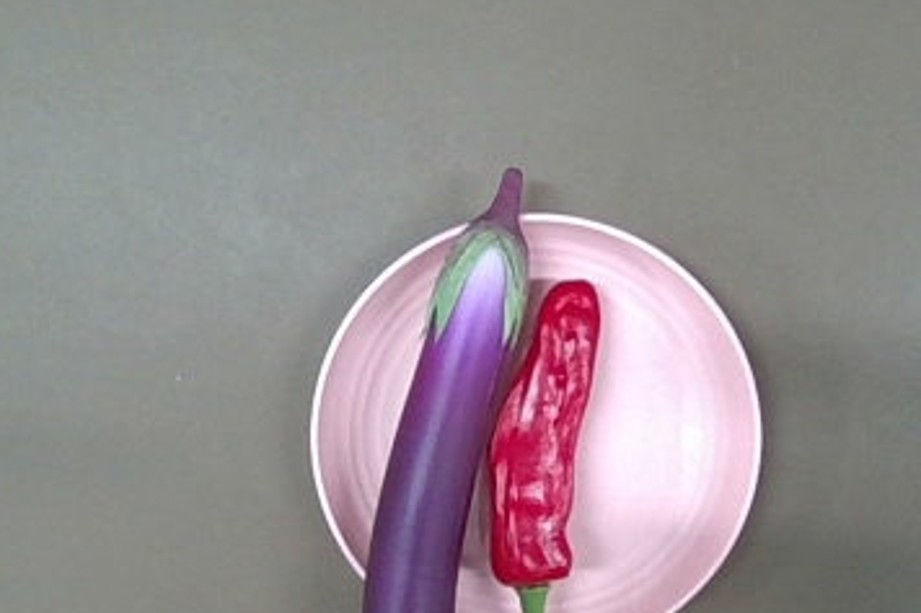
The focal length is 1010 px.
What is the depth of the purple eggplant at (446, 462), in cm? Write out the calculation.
Physical span ≈ 3.5 cm
Edge pixels: (392, 452), (476, 468)
Span in the image = √((476 − 392)² + (468 − 452)²) = 86 px
Depth = focal length × physical span / span in the image = 1010 × 3.5 / 86 = 41.1 cm
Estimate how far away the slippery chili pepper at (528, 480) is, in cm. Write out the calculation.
Physical span ≈ 3.5 cm
Edge pixels: (490, 479), (573, 483)
Span in the image = √((573 − 490)² + (483 − 479)²) = 83 px
Depth = focal length × physical span / span in the image = 1010 × 3.5 / 83 = 42.6 cm
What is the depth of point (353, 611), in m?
0.483
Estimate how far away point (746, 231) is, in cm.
45.2
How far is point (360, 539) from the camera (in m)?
0.455
